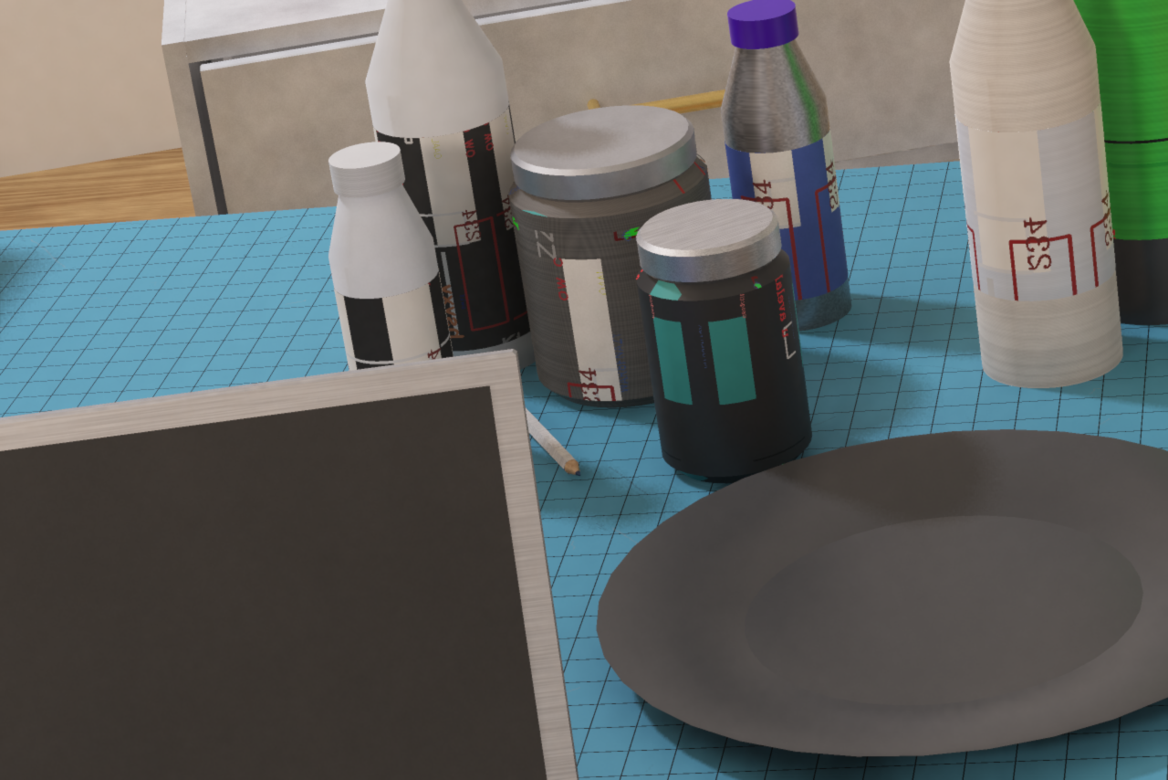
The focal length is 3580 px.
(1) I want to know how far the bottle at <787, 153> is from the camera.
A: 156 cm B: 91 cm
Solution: A
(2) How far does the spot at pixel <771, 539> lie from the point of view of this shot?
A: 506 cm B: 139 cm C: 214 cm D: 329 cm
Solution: B
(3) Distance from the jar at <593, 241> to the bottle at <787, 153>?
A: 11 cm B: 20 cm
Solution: A
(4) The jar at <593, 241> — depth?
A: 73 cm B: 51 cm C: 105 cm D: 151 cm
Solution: D
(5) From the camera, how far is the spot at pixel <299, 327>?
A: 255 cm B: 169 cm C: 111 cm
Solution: B
